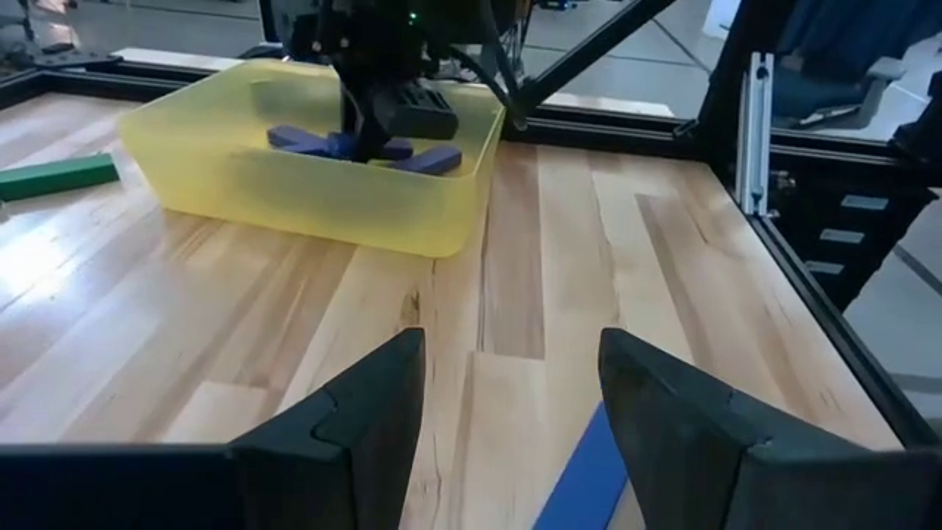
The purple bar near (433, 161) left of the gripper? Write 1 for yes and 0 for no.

1

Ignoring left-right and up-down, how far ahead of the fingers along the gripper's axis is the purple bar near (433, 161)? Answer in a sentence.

Along the gripper's pointing direction, the purple bar near (433, 161) lies ahead of the fingertips by 34.5 cm.

